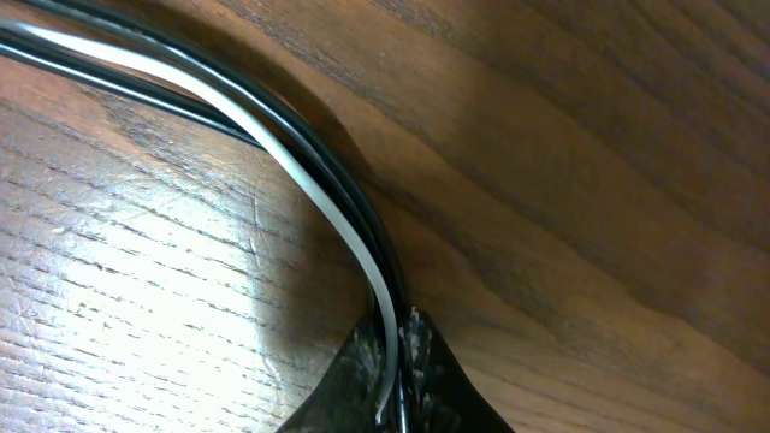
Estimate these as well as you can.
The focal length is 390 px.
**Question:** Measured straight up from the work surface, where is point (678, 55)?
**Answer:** Its height is 0.0 inches.

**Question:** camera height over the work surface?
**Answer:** The camera is at 3.5 inches.

